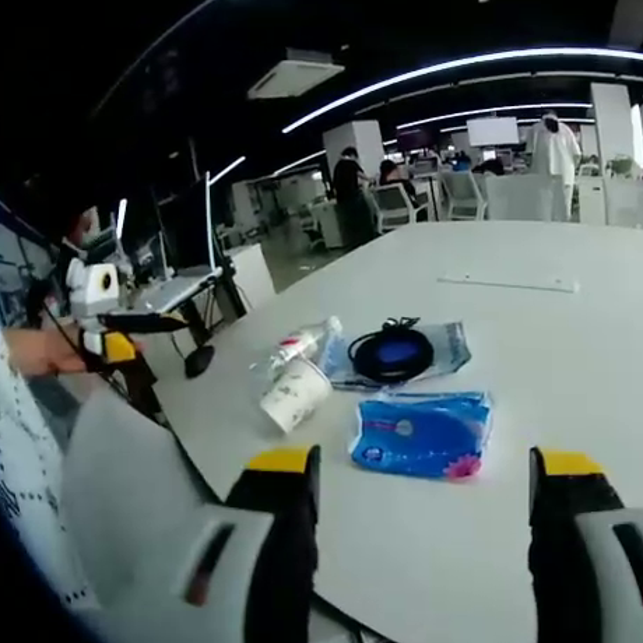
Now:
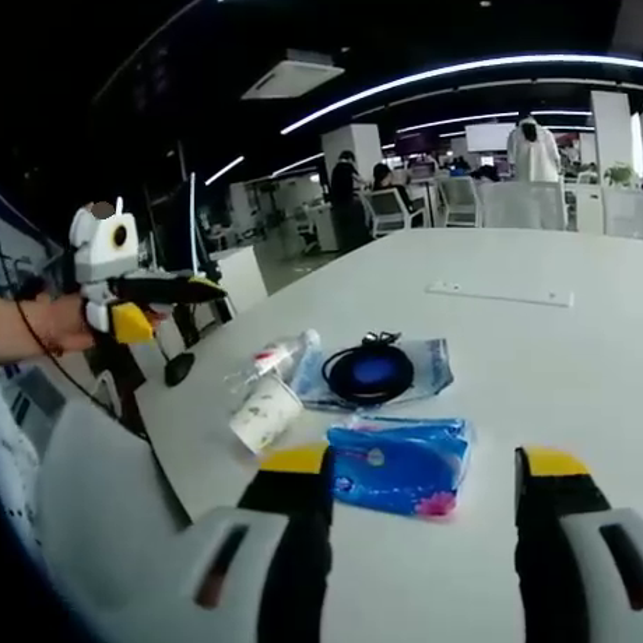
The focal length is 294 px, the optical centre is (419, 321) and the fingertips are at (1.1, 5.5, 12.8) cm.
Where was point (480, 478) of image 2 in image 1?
[503, 441]
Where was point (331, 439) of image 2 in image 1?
[363, 412]
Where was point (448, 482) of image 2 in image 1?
[472, 446]
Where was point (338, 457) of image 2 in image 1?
[369, 429]
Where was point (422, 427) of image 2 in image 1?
[445, 399]
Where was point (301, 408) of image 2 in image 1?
[329, 388]
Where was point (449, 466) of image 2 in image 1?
[472, 431]
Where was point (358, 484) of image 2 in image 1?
[388, 452]
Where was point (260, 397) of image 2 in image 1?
[290, 377]
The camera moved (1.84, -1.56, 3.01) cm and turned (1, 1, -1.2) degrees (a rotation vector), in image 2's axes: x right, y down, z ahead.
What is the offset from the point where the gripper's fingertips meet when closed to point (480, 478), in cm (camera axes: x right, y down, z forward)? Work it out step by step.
Match in image 1: (503, 441)
Lens distortion: too large to triangulate
Depth by eye ≈ 23.4 cm
Right of the camera ≈ 5.5 cm
Down from the camera ≈ 14.1 cm
From the fingertips = (right, down, depth) − fingertips = (5.5, 14.1, 23.4) − (1.1, 5.5, 12.8) = (4.4, 8.6, 10.6) cm
Between the fingers? no
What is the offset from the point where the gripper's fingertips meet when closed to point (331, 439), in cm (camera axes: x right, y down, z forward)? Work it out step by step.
Match in image 1: (363, 412)
Lens distortion: too large to triangulate
Depth by eye ≈ 24.9 cm
Right of the camera ≈ -8.1 cm
Down from the camera ≈ 11.0 cm
From the fingertips = (right, down, depth) − fingertips = (-8.1, 11.0, 24.9) − (1.1, 5.5, 12.8) = (-9.2, 5.5, 12.1) cm
Between the fingers? no
